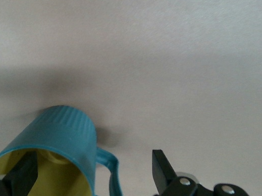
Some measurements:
Based on this wrist cam shot, is the handle at (113,172) left of where the TCP is now? No.
Based on this wrist cam shot, is the teal cup at (64,137) left of where the TCP is now? Yes.
camera image wise should i go up or down to be aiming at the teal cup at (64,137) up
Given the wrist camera frame, should the end effector be moved up or down to point directly at the handle at (113,172)? down
Ignoring left-right and up-down, how far ahead of the fingers along the gripper's axis is the handle at (113,172) (centimeters)? 3.7
